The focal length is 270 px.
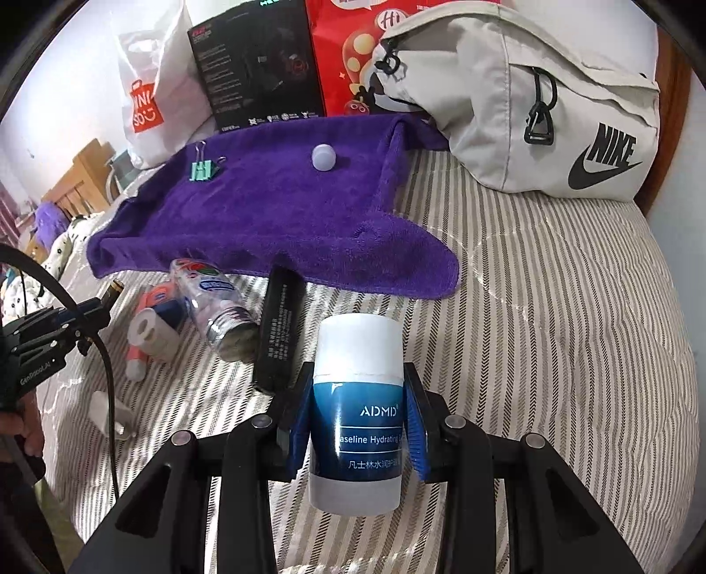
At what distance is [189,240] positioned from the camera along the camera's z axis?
6.61 inches

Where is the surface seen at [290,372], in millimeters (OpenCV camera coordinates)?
(-38, 40, 142)

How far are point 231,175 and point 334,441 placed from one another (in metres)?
0.311

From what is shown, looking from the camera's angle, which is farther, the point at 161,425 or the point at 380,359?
the point at 161,425

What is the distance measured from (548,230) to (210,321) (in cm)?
26.5

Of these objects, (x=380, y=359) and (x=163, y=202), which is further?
(x=163, y=202)

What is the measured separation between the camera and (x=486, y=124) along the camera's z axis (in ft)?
0.548

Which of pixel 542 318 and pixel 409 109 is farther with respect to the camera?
pixel 409 109

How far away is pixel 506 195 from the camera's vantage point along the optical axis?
0.216m

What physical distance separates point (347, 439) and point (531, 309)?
0.470ft

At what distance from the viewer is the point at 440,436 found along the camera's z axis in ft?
0.228

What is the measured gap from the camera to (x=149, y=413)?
135mm

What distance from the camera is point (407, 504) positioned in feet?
0.337

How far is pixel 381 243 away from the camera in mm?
141

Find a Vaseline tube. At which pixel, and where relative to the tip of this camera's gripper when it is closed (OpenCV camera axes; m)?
[356, 415], offset (-0.002, 0.001, -0.047)

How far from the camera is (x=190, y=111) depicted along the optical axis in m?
0.316

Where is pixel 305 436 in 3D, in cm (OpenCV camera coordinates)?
(-1.7, 4.5, 8.0)

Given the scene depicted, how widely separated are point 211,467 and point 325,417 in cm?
4.2
